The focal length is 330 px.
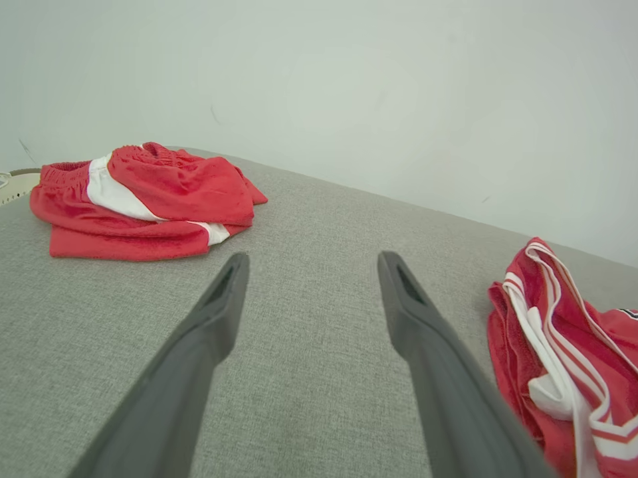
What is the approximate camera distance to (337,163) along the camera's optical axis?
0.623 meters

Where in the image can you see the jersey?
(602, 371)

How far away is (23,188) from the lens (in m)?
0.674

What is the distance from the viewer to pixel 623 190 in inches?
23.36

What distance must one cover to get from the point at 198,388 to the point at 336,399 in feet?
0.456

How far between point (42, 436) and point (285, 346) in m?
0.130

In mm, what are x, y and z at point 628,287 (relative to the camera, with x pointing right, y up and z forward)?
(378, -60, 396)

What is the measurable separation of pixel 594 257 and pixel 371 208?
1.107 ft

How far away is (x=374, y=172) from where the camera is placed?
2.050ft

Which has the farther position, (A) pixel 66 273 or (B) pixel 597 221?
(B) pixel 597 221

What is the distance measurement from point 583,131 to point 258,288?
2.082ft

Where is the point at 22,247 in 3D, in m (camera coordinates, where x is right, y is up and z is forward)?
(-0.227, -0.007, 0.232)

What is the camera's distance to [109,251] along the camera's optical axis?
0.231 metres

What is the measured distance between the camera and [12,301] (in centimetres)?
19.4

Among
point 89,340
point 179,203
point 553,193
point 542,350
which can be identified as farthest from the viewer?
point 553,193

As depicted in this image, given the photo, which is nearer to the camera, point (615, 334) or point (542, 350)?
point (542, 350)

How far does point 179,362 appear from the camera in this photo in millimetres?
67

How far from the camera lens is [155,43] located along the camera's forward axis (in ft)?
1.824
